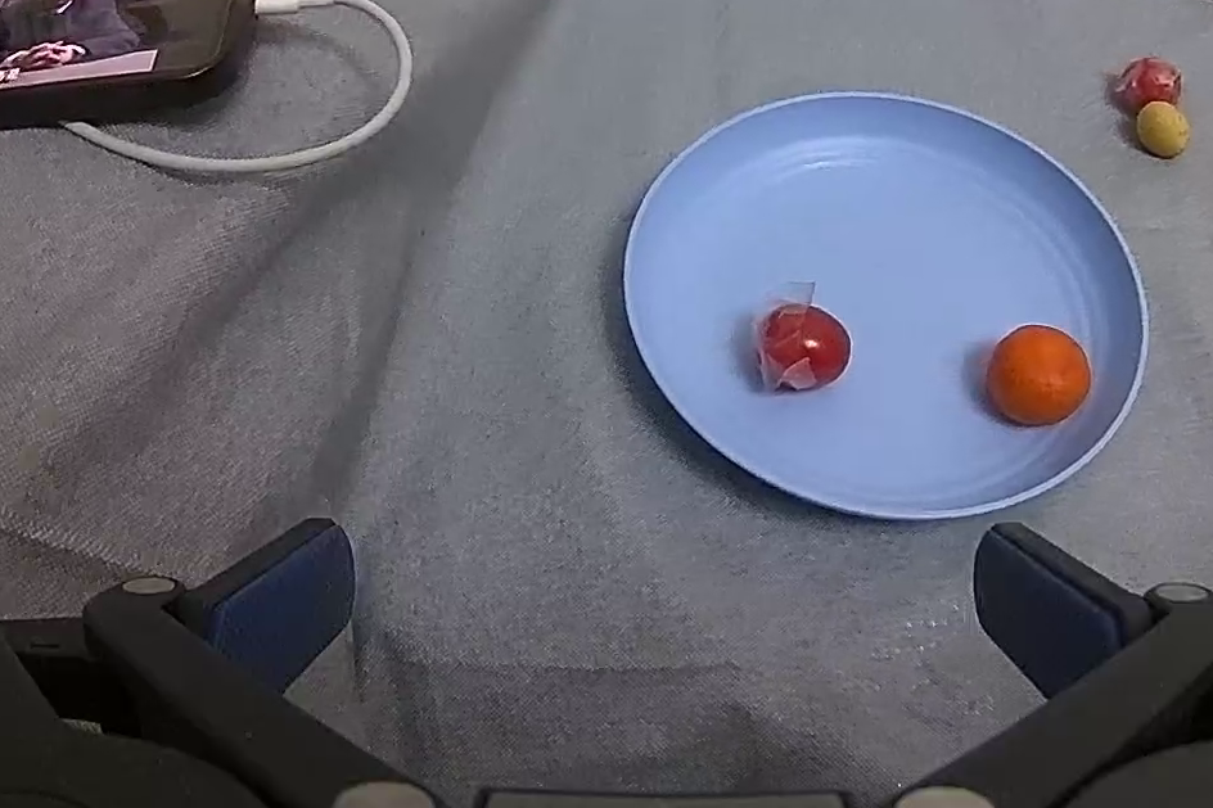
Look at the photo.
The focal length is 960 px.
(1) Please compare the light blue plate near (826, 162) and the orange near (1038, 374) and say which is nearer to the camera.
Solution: orange
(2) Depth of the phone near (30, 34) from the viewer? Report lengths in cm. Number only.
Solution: 21.9
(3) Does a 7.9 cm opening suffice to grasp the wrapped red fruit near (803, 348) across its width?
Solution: Yep.
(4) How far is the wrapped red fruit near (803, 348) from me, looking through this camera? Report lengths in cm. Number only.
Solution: 32.6
